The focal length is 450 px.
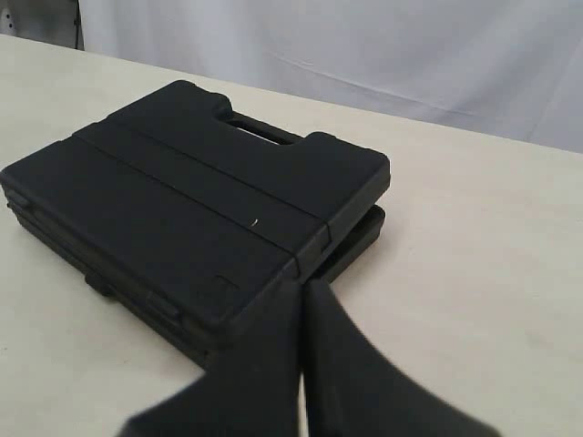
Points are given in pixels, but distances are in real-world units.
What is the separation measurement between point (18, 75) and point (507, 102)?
931 mm

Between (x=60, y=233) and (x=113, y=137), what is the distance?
10.9 cm

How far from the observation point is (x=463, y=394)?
29.8 cm

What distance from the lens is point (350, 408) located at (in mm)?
60

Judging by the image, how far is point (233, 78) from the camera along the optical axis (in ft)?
3.52

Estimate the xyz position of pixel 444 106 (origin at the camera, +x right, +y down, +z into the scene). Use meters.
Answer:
(0.348, -0.213, 1.024)

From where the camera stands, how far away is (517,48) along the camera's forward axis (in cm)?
90.3

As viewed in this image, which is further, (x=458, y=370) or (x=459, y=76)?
(x=459, y=76)

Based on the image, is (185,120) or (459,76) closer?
(185,120)

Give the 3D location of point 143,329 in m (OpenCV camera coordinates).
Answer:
(-0.107, 0.094, 0.328)

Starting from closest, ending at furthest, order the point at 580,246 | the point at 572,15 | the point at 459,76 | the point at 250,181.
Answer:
the point at 250,181 → the point at 580,246 → the point at 572,15 → the point at 459,76

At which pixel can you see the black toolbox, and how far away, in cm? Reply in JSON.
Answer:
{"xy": [182, 209], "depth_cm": 34.5}

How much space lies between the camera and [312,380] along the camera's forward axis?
86 millimetres

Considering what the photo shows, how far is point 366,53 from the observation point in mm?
1009

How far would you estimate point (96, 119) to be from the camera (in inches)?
24.26

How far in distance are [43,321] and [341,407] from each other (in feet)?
1.09

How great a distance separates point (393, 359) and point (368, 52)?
2.706ft

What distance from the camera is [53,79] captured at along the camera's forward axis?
0.73 m
